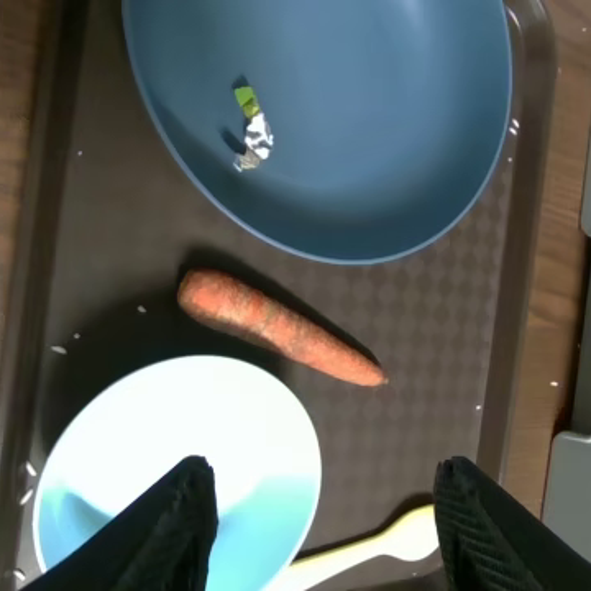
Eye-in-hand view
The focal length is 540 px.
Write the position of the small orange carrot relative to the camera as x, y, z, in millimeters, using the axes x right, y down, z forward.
(-46, 3, 246)
